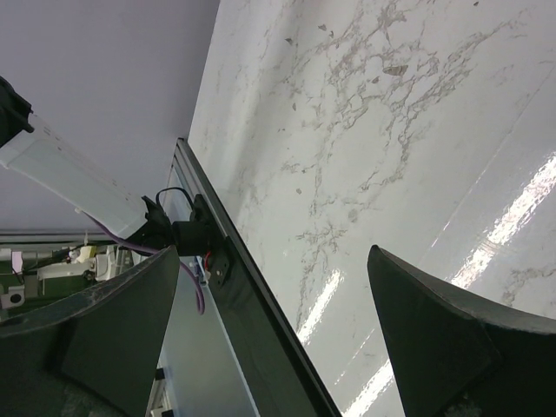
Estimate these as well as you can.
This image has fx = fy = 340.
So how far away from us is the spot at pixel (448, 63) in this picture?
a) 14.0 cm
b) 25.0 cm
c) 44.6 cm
b
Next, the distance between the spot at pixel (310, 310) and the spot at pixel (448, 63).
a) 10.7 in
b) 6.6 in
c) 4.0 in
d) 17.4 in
a
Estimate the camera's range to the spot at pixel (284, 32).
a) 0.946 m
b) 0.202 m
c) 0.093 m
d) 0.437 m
d
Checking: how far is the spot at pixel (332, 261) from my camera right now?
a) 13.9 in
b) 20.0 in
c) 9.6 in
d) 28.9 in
a
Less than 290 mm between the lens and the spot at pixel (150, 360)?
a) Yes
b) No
a
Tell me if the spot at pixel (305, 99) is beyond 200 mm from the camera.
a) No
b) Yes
b
